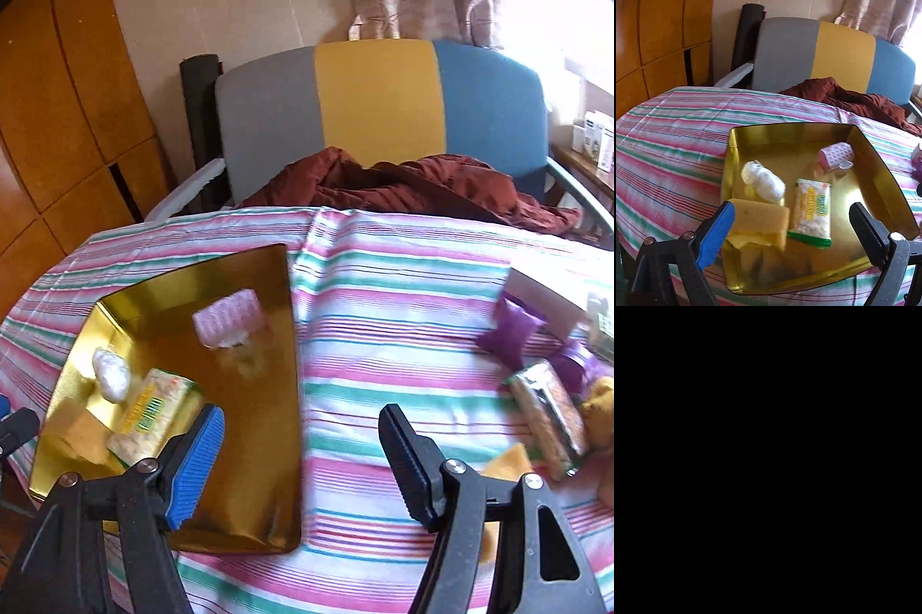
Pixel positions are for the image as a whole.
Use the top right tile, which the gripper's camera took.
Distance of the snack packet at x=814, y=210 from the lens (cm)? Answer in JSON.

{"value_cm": 21.0}

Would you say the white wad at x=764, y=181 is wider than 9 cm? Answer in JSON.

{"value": false}

